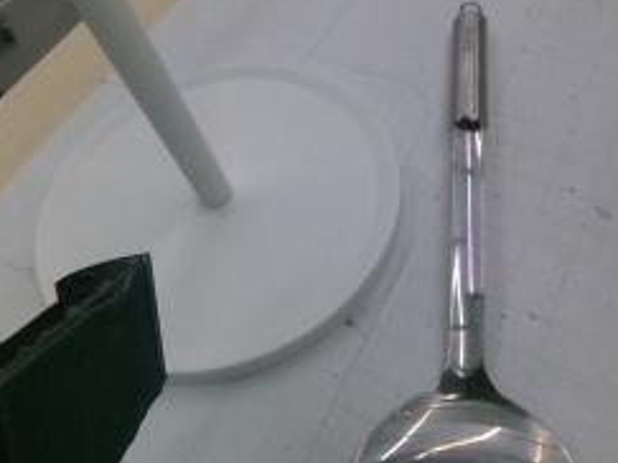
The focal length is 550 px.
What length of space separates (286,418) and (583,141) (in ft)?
0.736

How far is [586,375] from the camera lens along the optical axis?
0.238m

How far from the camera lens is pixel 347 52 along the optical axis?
0.380 m

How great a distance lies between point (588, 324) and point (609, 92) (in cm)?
15.5

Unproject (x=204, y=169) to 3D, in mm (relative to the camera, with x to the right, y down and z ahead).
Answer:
(-53, -32, 294)

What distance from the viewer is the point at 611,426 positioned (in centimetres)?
22.4

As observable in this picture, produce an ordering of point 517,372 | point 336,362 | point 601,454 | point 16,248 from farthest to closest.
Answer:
point 16,248
point 336,362
point 517,372
point 601,454

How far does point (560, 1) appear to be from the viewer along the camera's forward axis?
371 mm

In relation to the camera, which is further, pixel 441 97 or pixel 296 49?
pixel 296 49

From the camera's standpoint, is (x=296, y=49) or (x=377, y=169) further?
(x=296, y=49)

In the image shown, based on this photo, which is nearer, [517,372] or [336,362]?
[517,372]

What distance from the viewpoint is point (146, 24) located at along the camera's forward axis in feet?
1.459

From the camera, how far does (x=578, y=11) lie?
1.191ft

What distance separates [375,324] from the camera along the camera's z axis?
10.70 inches

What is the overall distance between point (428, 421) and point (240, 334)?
97 mm

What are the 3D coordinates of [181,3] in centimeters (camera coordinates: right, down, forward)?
(-9.6, -17.6, 44.3)

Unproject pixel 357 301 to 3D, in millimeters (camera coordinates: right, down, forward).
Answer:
(25, 35, 276)

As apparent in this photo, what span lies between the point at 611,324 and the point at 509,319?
4.8cm

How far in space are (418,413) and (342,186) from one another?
0.422ft

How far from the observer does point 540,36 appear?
1.167 feet

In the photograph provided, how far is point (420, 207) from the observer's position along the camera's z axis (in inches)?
11.92

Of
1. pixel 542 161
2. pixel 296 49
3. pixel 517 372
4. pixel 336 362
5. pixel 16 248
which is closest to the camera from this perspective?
pixel 517 372

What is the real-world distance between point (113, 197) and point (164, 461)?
0.154 meters
